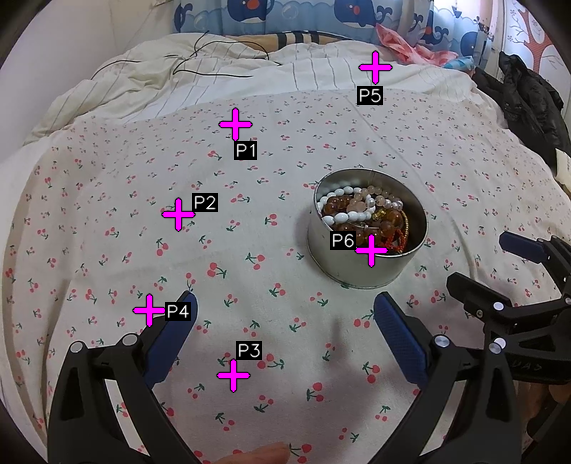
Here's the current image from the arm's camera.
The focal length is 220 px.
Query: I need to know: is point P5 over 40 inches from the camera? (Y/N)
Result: N.
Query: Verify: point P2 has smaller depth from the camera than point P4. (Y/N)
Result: N.
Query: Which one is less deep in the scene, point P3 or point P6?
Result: Closer: point P3
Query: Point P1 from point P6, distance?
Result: I get 11.5 inches.
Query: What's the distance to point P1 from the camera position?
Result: It's 12.7 inches away.
